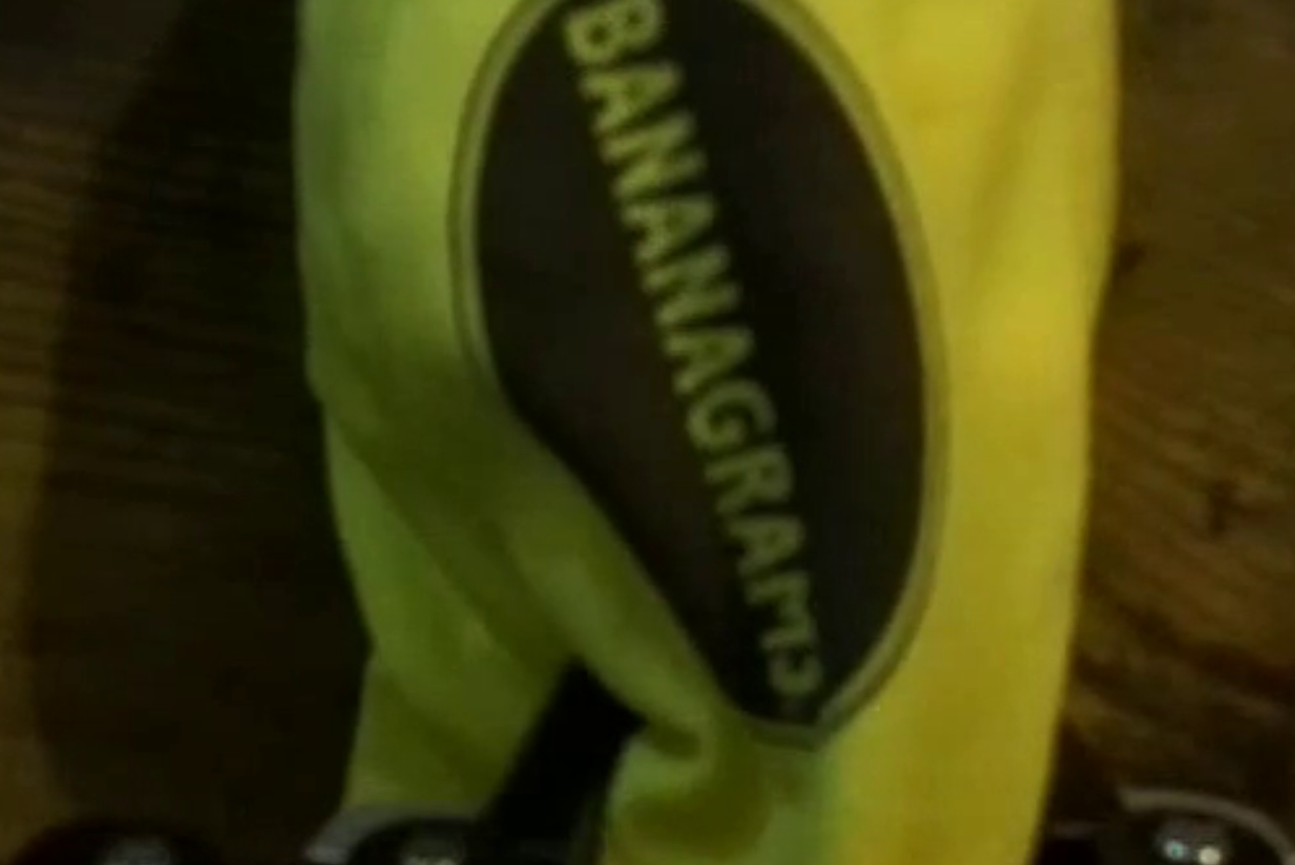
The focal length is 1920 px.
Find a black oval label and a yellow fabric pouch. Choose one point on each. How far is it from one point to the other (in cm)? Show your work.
Black oval label: at (682, 210), depth ≈ 12.6 cm
Yellow fabric pouch: at (703, 92), depth ≈ 12.4 cm
Gap in the image plane ≈ 0.7 cm
Depth gap = 12.6 − 12.4 = 0.2 cm
Straight-line distance = √(gap in the image plane² + depth gap²) = √(0.7² + 0.2²) = 0.7 cm
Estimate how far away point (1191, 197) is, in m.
0.200
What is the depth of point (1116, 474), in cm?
20.4
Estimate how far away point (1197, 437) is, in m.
0.205
